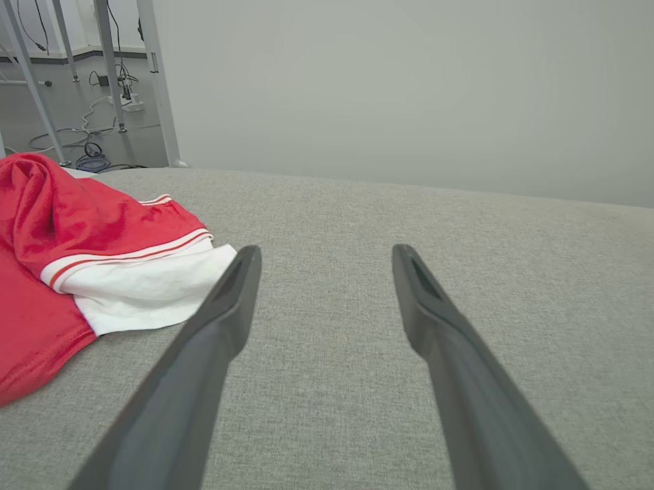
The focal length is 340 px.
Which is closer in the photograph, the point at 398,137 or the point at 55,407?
the point at 55,407

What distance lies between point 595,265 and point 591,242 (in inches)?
1.91

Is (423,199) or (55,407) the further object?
(423,199)

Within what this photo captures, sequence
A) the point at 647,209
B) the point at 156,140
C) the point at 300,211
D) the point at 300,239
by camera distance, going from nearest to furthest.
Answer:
the point at 300,239 → the point at 300,211 → the point at 647,209 → the point at 156,140

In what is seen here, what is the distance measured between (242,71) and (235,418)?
570 millimetres

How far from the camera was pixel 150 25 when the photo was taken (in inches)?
21.16

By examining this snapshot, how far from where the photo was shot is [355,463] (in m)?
0.183

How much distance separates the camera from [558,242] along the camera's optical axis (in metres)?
0.356

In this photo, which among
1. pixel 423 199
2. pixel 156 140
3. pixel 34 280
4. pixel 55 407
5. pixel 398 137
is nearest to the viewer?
pixel 55 407

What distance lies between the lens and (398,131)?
61.8cm

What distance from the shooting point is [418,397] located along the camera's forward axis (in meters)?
0.212

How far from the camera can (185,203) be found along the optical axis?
36.1 cm

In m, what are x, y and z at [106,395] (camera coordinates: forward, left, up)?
(0.195, 0.134, -0.092)

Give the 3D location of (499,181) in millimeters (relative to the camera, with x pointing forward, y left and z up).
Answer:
(664, -340, 127)

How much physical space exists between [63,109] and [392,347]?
7.100 ft

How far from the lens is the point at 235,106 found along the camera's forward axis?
2.015 feet

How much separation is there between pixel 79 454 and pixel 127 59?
3.264 meters

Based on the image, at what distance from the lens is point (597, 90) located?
21.64 inches

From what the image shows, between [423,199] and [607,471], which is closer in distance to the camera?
[607,471]

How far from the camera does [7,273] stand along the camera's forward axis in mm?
211

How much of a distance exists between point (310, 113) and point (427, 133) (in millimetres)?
220

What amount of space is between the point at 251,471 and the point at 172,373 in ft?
0.484

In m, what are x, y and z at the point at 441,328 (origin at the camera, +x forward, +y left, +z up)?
(0.075, -0.025, -0.018)
